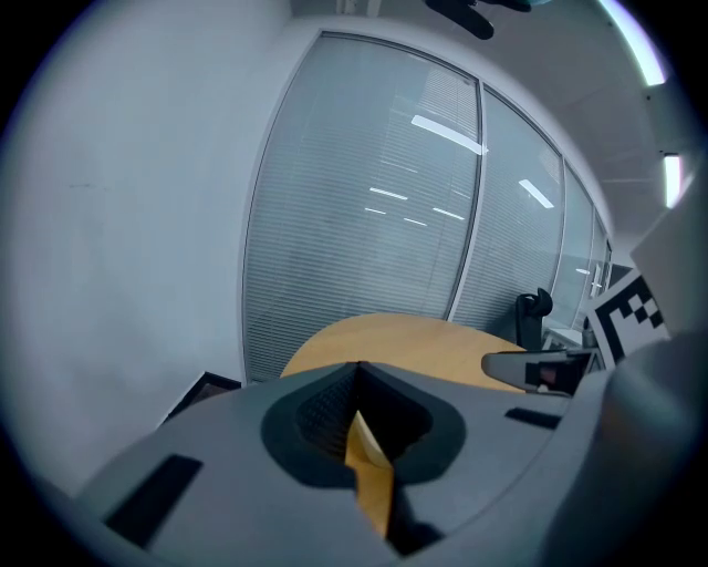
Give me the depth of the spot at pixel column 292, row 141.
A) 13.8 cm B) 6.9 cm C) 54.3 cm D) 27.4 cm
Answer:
C) 54.3 cm
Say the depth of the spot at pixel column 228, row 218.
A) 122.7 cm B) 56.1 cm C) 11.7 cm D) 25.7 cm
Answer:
B) 56.1 cm
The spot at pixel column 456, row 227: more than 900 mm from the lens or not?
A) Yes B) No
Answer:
B) No
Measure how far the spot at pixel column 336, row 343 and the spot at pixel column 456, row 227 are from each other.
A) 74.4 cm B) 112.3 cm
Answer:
A) 74.4 cm
